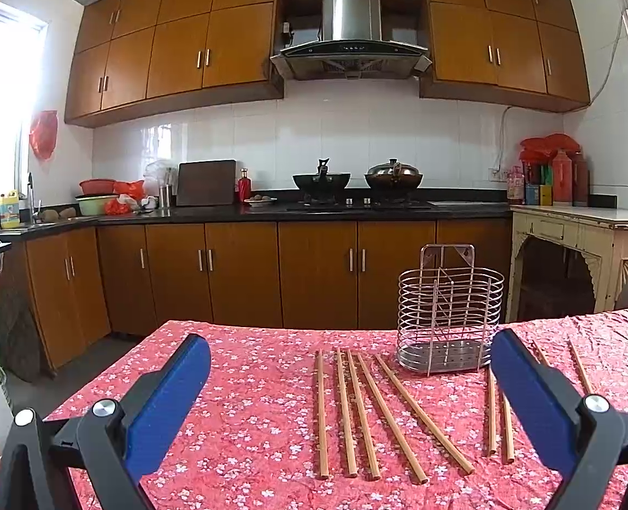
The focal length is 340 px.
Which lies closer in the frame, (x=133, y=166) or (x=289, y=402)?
(x=289, y=402)

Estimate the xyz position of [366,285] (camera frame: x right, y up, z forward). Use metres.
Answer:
(0.250, -0.146, 1.605)

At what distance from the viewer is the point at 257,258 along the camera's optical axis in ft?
5.336

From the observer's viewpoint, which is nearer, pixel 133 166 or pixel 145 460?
pixel 145 460

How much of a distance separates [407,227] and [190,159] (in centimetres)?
152.3

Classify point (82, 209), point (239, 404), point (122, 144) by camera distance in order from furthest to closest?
point (122, 144), point (82, 209), point (239, 404)

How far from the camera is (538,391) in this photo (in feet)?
0.242

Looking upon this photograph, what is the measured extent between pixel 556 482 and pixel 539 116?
2.446m

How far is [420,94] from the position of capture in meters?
1.897

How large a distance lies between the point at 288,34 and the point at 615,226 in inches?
82.16

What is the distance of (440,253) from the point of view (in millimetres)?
1545

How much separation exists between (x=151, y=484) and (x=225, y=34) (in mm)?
2058

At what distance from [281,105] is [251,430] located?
205.3 cm

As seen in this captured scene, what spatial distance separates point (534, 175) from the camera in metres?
1.799

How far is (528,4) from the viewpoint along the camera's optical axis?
1362mm

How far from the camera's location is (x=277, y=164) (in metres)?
2.091

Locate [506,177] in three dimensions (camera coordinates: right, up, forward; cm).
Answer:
(128.2, 51.3, 195.0)

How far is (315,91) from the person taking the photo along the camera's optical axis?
6.513 feet

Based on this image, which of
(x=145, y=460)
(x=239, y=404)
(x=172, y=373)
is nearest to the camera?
(x=145, y=460)

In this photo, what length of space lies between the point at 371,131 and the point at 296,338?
5.721 ft

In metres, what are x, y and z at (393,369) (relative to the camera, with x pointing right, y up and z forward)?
(0.108, -0.162, 0.444)

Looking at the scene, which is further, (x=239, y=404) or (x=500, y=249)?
(x=500, y=249)

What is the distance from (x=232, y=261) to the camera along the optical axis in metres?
1.642
